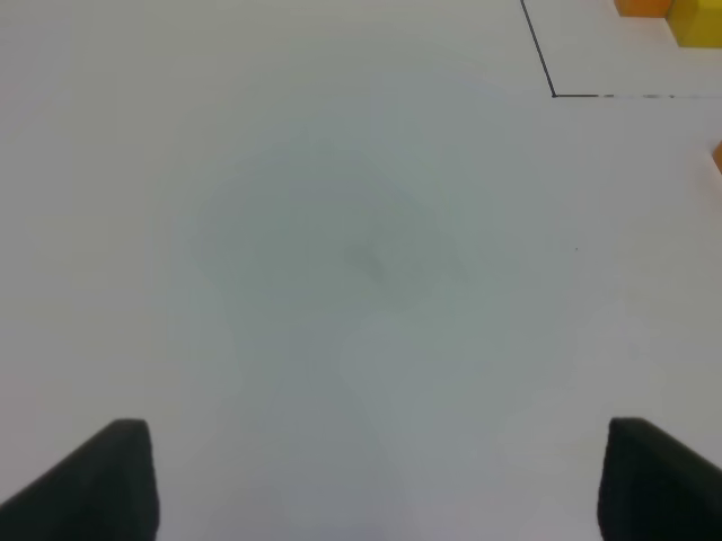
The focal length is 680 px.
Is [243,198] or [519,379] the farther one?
[243,198]

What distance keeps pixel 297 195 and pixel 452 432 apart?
6.27 inches

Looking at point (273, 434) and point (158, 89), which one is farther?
point (158, 89)

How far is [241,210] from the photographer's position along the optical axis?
37.8 cm

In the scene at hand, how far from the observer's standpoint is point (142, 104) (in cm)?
42.4

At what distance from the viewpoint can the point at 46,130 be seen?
40.4 centimetres

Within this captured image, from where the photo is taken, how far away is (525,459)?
304mm

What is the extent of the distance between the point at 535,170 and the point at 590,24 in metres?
0.173

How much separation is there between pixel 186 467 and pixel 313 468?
0.053 m

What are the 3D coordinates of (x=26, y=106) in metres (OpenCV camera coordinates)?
(-0.200, -0.096, 0.415)

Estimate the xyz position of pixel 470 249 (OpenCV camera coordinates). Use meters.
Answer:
(0.061, -0.009, 0.373)

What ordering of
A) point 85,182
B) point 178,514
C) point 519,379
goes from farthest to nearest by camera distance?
point 85,182 → point 519,379 → point 178,514

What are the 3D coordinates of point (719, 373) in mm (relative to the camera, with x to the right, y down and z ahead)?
(175, 52, 338)

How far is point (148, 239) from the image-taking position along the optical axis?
36.2 cm

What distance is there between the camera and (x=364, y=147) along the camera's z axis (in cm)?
41.6

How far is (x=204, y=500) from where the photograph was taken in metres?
0.282

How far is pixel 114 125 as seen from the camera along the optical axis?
1.347 feet

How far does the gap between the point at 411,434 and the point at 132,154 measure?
226 millimetres

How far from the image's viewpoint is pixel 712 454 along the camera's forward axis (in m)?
0.312

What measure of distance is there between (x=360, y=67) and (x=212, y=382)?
9.77 inches

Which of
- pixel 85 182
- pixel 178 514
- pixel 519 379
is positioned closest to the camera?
pixel 178 514

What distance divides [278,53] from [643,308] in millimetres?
282

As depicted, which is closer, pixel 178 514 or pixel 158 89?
pixel 178 514
